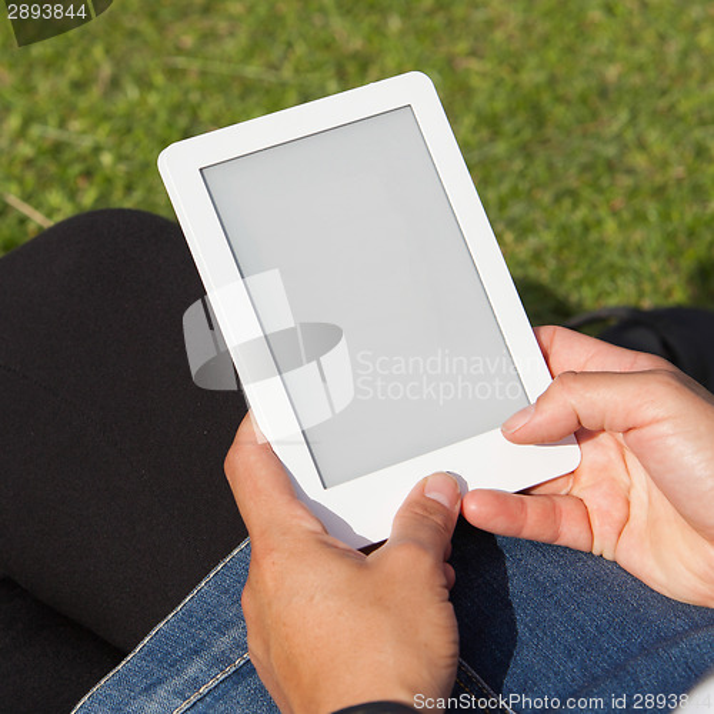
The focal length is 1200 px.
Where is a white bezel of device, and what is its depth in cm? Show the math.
Position in the image: (240, 320)
Endpoints: (270, 114), (471, 487)
Apparent size = √((471 − 270)² + (487 − 114)²) = 424 px
Real size ≈ 15.6 cm
Depth = focal length × real size ÷ apparent size = 1200 × 15.6 ÷ 424 = 44.2 cm
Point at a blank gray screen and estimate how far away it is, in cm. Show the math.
Position in the image: (374, 287)
Endpoints: (303, 139), (446, 467)
Apparent size = √((446 − 303)² + (467 − 139)²) = 358 px
Real size ≈ 13.4 cm
Depth = focal length × real size ÷ apparent size = 1200 × 13.4 ÷ 358 = 44.9 cm
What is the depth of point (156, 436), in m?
0.47
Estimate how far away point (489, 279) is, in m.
0.46
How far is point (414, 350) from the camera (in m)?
0.45
